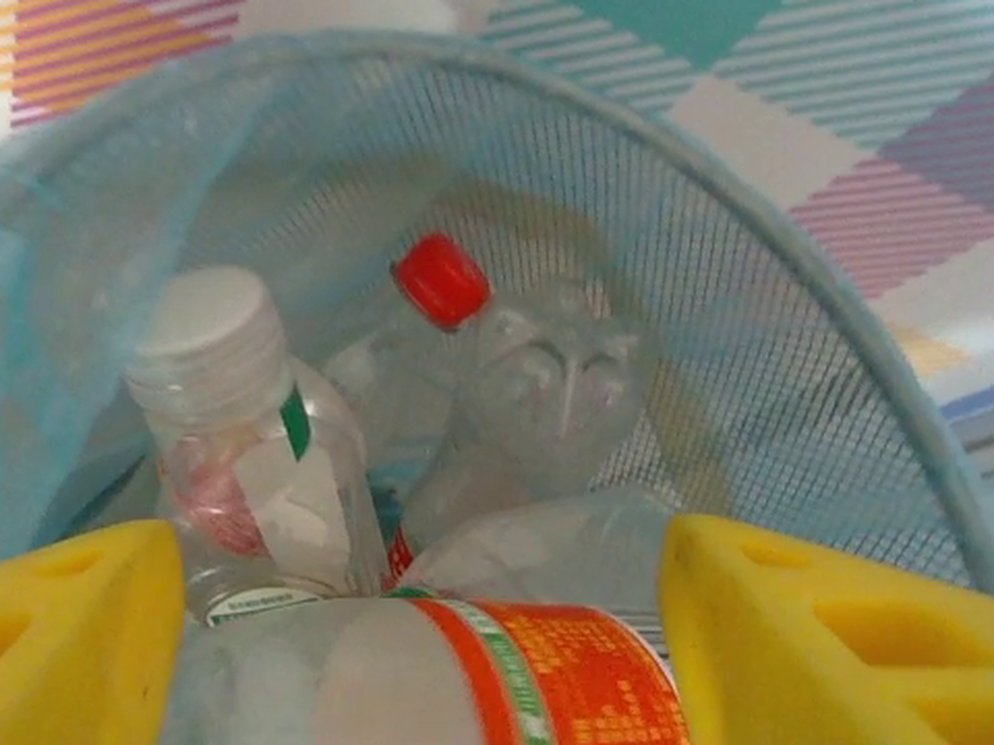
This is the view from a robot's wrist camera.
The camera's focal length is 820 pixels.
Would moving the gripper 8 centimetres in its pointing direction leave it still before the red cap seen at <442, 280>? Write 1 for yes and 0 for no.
1
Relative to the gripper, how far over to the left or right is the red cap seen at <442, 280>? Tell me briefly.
My estimate is 1 centimetre to the right.
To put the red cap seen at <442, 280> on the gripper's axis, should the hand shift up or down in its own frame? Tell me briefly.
Move down.
